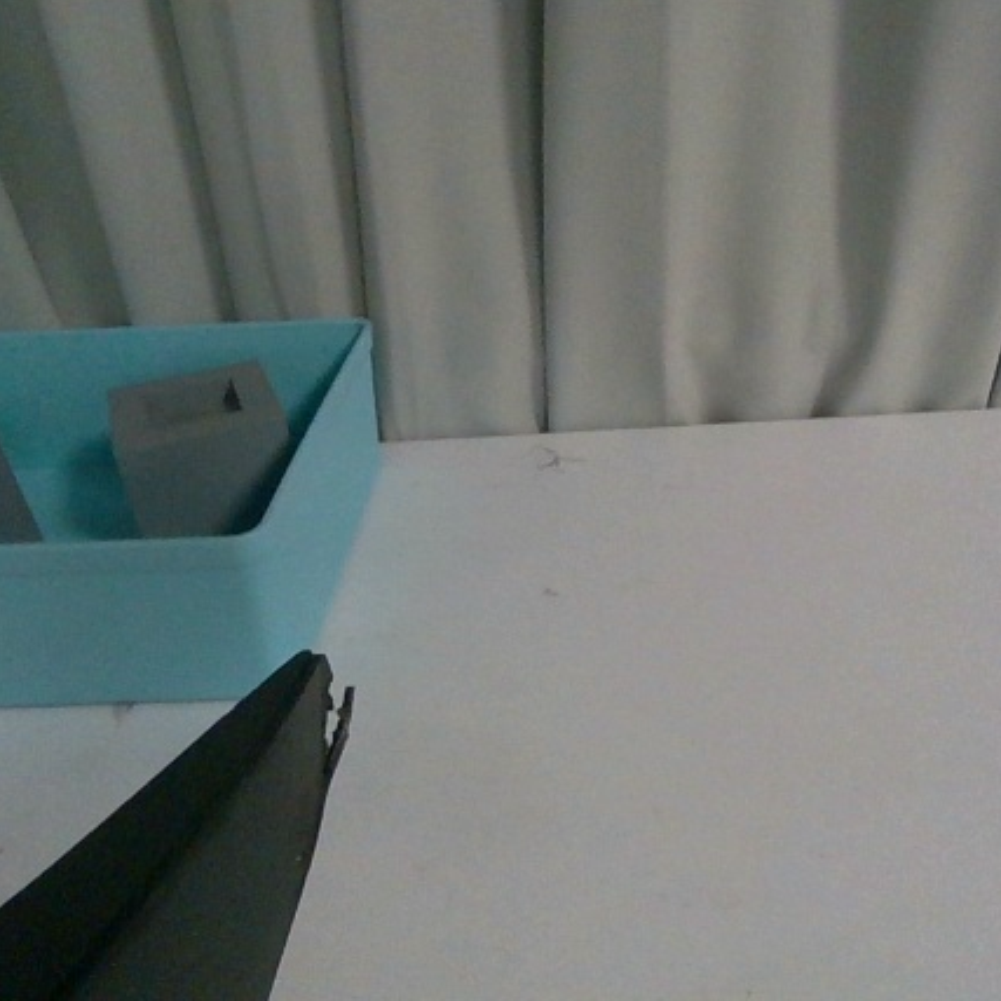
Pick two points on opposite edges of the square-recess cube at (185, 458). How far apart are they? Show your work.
Real size ~ 8.7 cm
Endpoints: (123, 471), (288, 437)
Apparent size = sqrt((288 - 123)**2 + (471 - 437)**2) = 168 px
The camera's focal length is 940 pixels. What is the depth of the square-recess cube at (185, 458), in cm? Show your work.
Distance = focal length * real size / apparent size = 940 * 8.7 / 168 = 48.7 cm
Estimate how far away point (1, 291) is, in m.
0.58
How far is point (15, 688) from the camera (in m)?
0.45
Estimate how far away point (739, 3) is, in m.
0.51
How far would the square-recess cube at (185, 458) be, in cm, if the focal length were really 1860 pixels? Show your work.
Distance = focal length * real size / apparent size = 1860 * 8.7 / 168 = 96.3 cm
